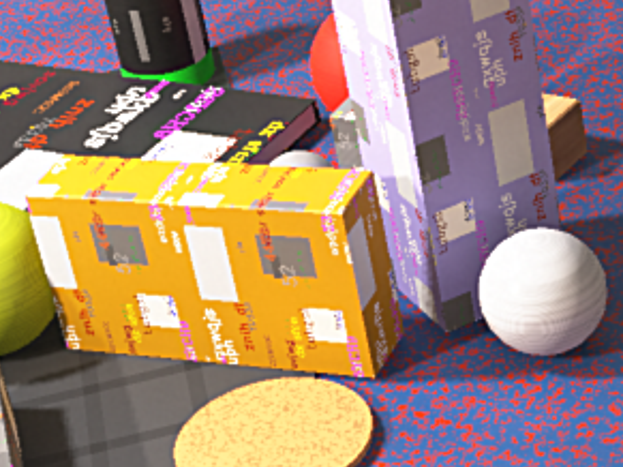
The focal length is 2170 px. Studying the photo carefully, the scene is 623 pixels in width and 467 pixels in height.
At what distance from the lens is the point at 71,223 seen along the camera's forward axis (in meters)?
1.01

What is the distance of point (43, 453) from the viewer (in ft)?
3.23

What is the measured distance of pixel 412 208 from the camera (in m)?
0.99

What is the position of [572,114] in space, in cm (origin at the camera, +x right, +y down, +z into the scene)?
(13.4, -6.1, 111.7)

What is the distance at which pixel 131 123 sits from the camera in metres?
1.23

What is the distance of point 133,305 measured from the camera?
1024mm

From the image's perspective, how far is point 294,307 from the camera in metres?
0.98

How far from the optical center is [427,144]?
96.6 centimetres

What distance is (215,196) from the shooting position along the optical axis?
97.8cm

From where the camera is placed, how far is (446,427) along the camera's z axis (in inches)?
37.40
